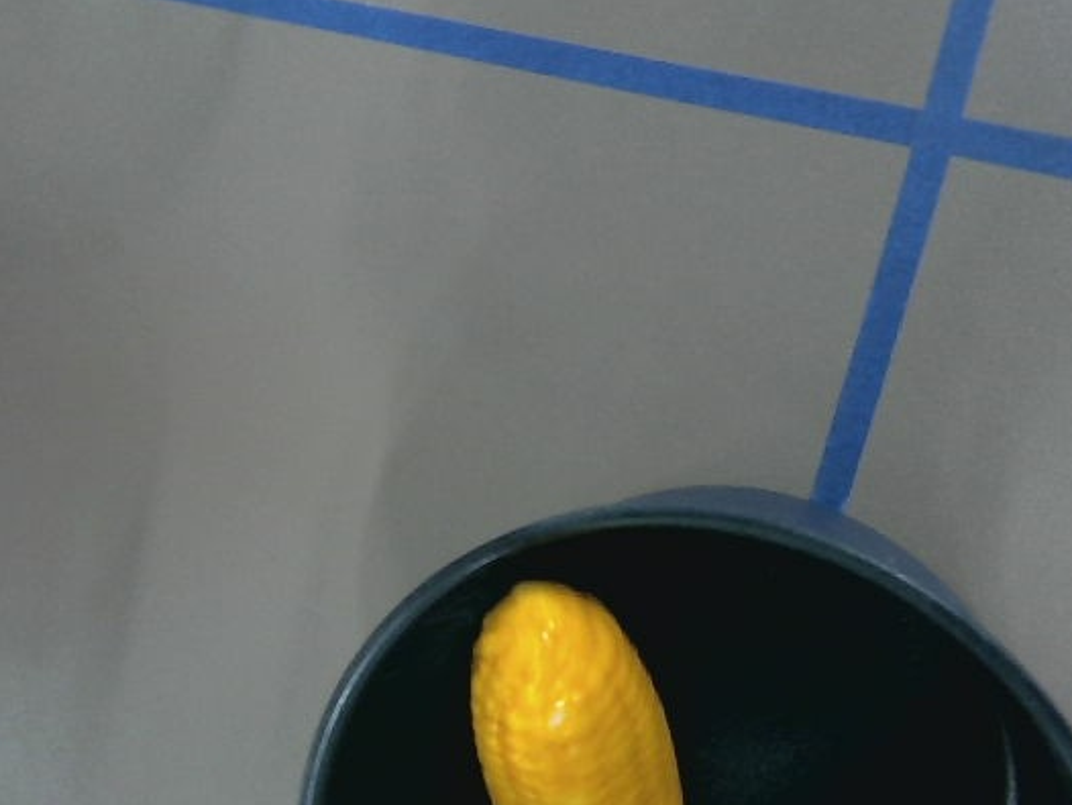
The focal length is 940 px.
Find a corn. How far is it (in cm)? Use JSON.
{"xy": [569, 724], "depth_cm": 21.5}
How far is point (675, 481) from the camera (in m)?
0.274
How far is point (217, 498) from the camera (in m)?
0.315
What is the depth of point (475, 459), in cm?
29.0
